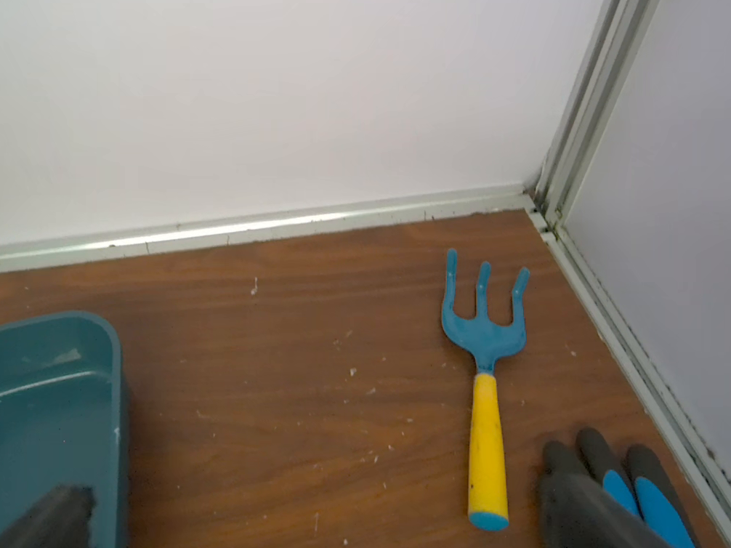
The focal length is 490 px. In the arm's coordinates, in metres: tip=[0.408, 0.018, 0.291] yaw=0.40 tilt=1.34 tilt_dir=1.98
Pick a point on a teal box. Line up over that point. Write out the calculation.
Teal box: pixel (8, 336)
Where the gripper would land: below the image
Gap right in the image ≈ -0.243 m
Gap up in the image ≈ 0.201 m
Image right, in the arm's axes = (cos(yaw), sin(yaw)) = (cos(0.40), sin(0.40)) = (0.921, 0.389)
Image up, in the arm's axes = (-sin(yaw), cos(yaw)) = (-0.389, 0.921)
Move = gap right × image right + gap up × image up = -0.243 × (0.921, 0.389) + 0.201 × (-0.389, 0.921) = (-0.302, 0.091) m
Goal = tip + move = (0.408, 0.018) + (-0.302, 0.091) = (0.106, 0.109) m
Length of the move = √((-0.302)² + 0.091²) = 0.315 m
Lined up already (within 0.02 m)? 0.315 ≥ 0.02, so no
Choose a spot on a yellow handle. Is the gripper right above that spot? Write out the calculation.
Yellow handle: pixel (488, 454)
Where the gripper would land: below the image
Gap right in the image ≈ 0.115 m
Gap up in the image ≈ 0.134 m
Image right, in the arm's axes = (cos(yaw), sin(yaw)) = (cos(0.40), sin(0.40)) = (0.921, 0.389)
Image up, in the arm's axes = (-sin(yaw), cos(yaw)) = (-0.389, 0.921)
Move = gap right × image right + gap up × image up = 0.115 × (0.921, 0.389) + 0.134 × (-0.389, 0.921) = (0.054, 0.168) m
Goal = tip + move = (0.408, 0.018) + (0.054, 0.168) = (0.462, 0.186) m
Length of the move = √(0.054² + 0.168²) = 0.176 m
Lined up (within 0.02 m)? 0.176 ≥ 0.02, so no
